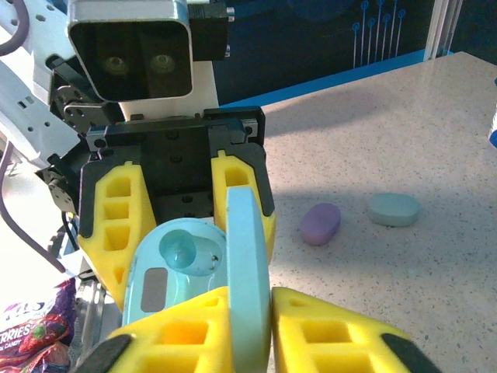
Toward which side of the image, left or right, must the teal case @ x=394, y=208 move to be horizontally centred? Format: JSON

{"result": "left"}

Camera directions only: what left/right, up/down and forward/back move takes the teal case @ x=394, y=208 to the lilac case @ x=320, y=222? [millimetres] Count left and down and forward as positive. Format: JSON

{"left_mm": 92, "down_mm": 18, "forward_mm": 5}

